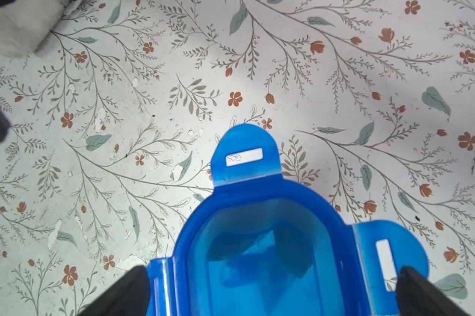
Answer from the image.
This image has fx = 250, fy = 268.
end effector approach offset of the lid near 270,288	0.015 meters
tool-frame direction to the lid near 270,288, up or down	down
